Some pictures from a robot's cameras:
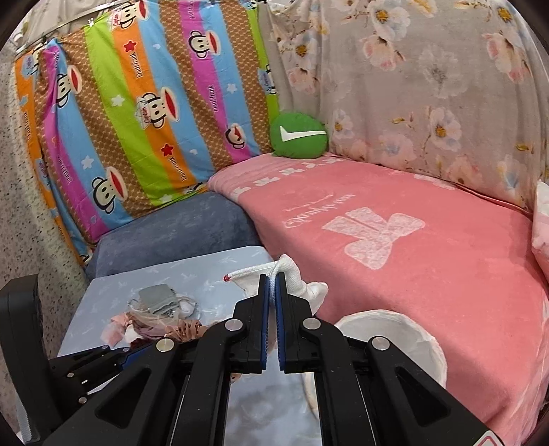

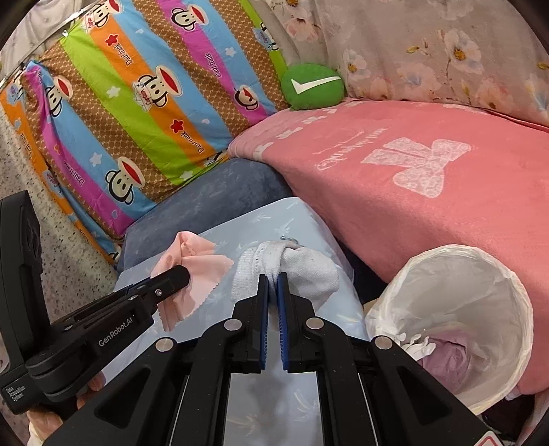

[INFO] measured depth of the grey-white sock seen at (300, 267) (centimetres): 13.6
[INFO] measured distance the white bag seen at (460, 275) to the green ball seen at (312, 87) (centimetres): 112.4
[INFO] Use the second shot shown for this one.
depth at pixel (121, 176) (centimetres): 81.9
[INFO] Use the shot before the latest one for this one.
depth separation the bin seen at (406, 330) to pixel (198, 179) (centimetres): 81.5
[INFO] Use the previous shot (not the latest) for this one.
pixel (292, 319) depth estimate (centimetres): 8.3
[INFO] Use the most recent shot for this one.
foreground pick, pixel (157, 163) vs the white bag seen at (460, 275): white bag seen at (460, 275)
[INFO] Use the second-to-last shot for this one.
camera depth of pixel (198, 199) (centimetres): 109.9
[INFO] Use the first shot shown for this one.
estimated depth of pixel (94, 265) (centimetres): 82.0
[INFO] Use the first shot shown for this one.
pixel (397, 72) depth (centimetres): 64.3
